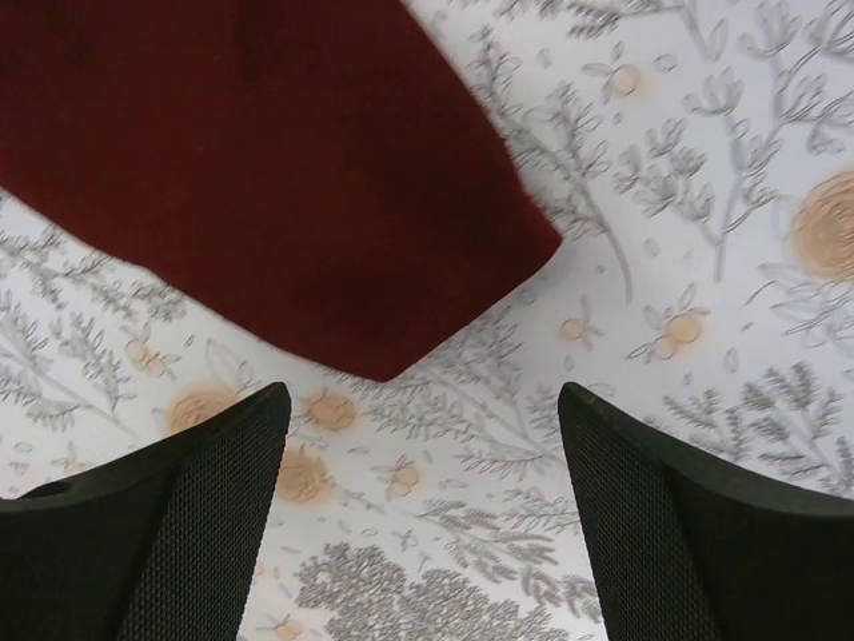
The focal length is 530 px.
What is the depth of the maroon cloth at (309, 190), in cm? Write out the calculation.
True size ≈ 19.7 cm
Edges: (8, 190), (521, 190)
Size in the image = 521 - 8 = 513 px
Distance from the camera = focal length × true size / size in the image = 530 × 19.7 / 513 = 20.4 cm
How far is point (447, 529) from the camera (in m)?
0.24
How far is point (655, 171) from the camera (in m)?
0.18
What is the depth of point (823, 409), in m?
0.21
